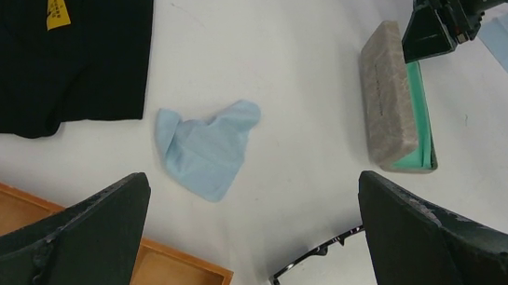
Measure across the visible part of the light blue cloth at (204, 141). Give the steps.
True size ≈ 10.3 cm
Opposite edges: (157, 123), (243, 156)
Apparent size = √((243 - 157)² + (156 - 123)²) = 92 px
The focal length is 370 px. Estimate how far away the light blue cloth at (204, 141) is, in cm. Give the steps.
Depth = focal length · true size / apparent size = 370 · 10.3 / 92 = 41.4 cm
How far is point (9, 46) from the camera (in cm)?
40.5
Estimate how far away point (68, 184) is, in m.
0.378
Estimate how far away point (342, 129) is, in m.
0.446
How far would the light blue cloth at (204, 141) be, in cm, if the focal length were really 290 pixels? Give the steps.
Depth = focal length · true size / apparent size = 290 · 10.3 / 92 = 32.5 cm
